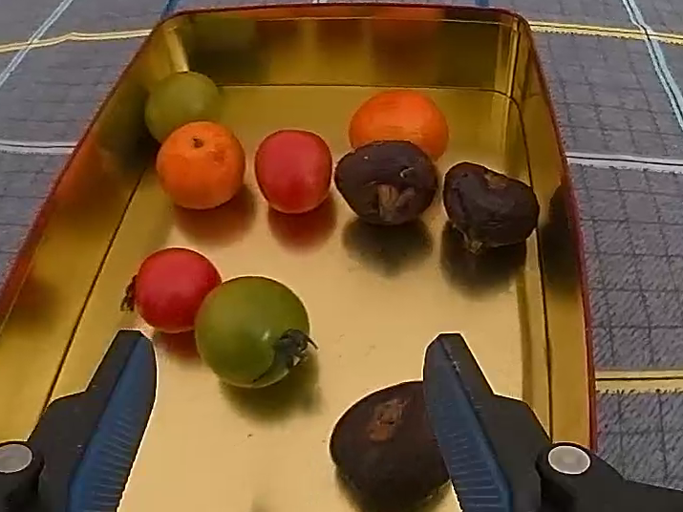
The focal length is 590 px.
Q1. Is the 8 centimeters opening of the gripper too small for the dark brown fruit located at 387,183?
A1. No.

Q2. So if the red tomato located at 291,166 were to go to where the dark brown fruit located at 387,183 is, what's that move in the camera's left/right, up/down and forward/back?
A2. Right: 3.5 centimeters; down: 0.7 centimeters; back: 1.6 centimeters.

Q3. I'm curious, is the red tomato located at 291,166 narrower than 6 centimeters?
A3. Yes.

